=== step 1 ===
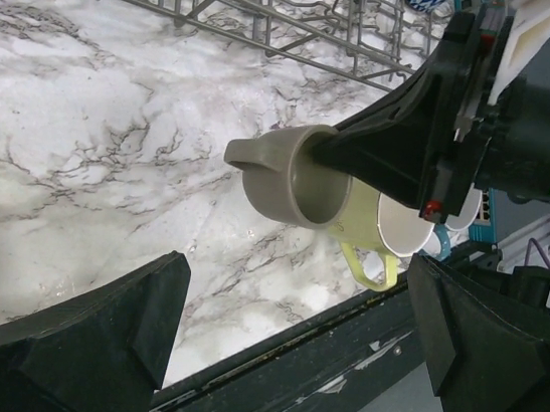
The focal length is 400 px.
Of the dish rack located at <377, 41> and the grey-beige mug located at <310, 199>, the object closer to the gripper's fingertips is the grey-beige mug.
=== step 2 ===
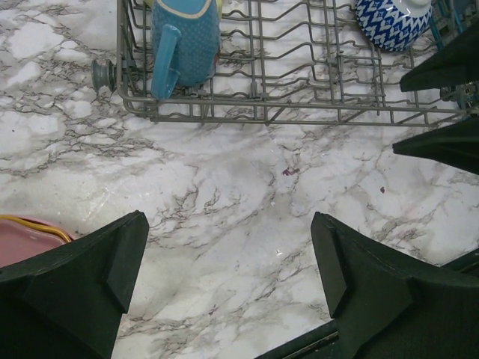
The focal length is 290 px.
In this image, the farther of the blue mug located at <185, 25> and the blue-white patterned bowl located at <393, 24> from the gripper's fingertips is the blue-white patterned bowl.
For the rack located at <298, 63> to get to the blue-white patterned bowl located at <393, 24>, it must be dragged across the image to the right.
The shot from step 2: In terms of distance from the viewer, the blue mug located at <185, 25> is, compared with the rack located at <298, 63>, closer.
